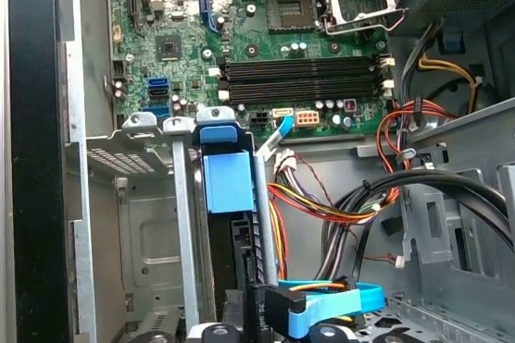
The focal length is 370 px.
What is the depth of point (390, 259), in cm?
32.5
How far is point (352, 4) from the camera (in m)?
0.33
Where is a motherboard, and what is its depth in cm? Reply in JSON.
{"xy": [216, 24], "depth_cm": 32.5}
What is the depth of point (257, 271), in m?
0.17
